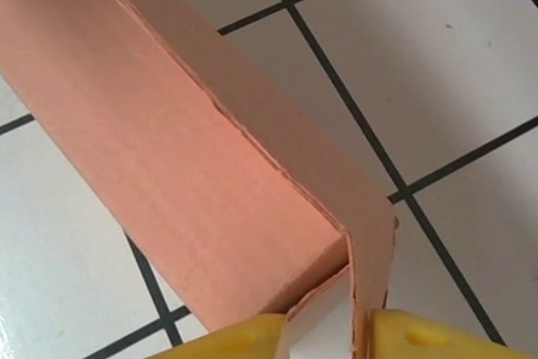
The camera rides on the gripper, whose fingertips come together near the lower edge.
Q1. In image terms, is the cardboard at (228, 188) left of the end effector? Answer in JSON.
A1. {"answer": true}

